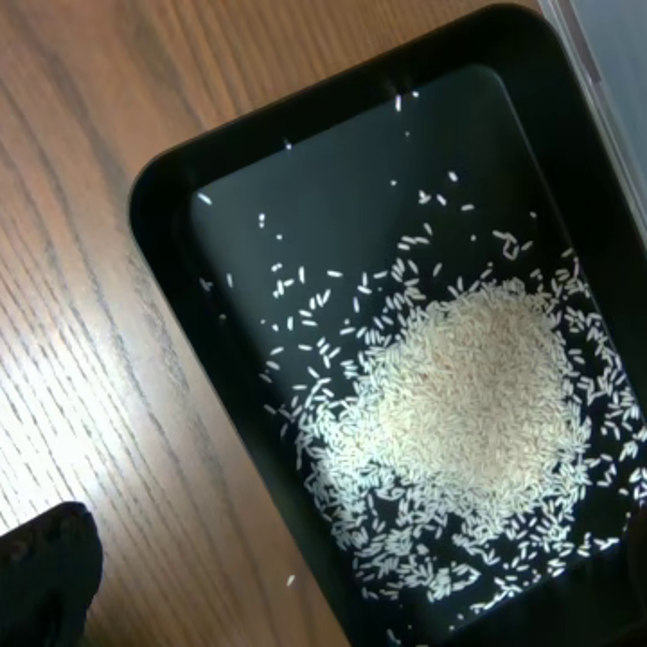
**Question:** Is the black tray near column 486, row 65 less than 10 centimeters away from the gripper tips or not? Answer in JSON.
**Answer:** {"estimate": false}

